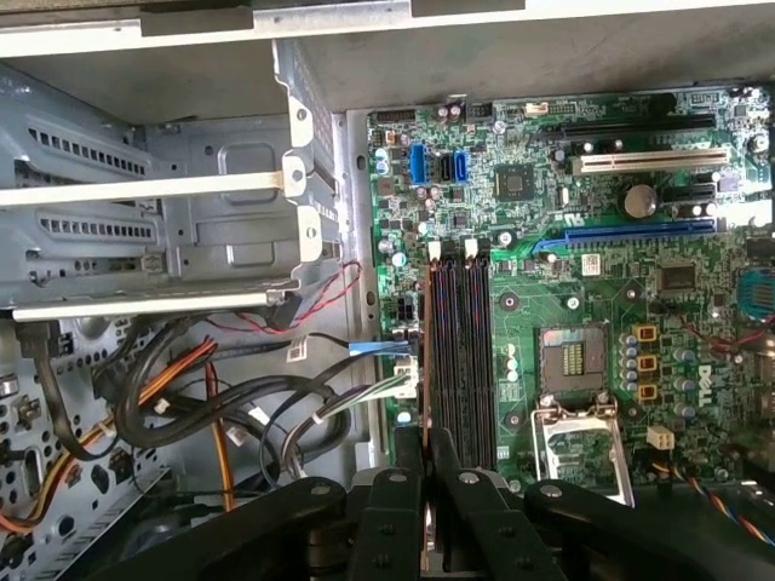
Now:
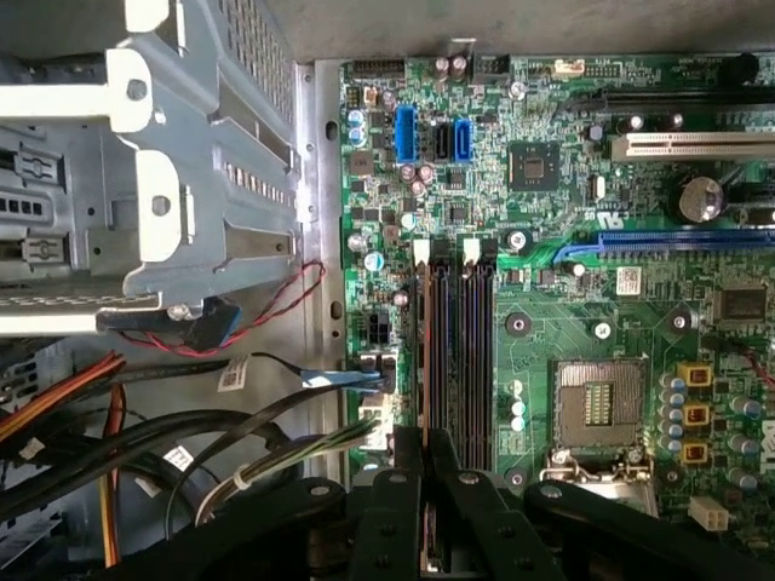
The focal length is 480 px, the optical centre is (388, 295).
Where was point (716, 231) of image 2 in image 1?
[654, 224]
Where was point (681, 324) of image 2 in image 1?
[632, 296]
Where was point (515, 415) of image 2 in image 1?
[510, 370]
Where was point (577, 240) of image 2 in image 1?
[550, 236]
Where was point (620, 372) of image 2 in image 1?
[588, 333]
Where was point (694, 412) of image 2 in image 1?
[645, 361]
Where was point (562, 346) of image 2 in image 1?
[543, 317]
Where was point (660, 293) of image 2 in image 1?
[615, 273]
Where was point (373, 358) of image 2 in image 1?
[402, 332]
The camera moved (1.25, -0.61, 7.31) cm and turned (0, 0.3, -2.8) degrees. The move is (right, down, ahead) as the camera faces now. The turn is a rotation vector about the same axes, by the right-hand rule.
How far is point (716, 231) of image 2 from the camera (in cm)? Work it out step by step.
Match in image 1: (654, 224)
Lens distortion: small
Corrected for the turn = (654, 224) rotated by (0, -0.3, 2.8) degrees = (654, 237)
Shift in x = 654 - 716 = -62 px
Pixels from centre = 654 - 388 = 266 px
Depth = (focal length * move right - pixels from centre * move ahead) / shift = (480 * 1.25 - 266 * 7.31) / (-62) = (600 - 1944.46) / (-62) = -1344.46 / (-62) = 21.7 cm
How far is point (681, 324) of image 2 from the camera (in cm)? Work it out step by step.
Match in image 1: (632, 296)
Lens distortion: small
Corrected for the turn = (632, 296) rotated by (0, -0.3, 2.8) degrees = (629, 308)
Shift in x = 629 - 681 = -52 px
Pixels from centre = 629 - 388 = 241 px
Depth = (focal length * move right - pixels from centre * move ahead) / shift = (480 * 1.25 - 241 * 7.31) / (-52) = (600 - 1761.71) / (-52) = -1161.71 / (-52) = 22.3 cm
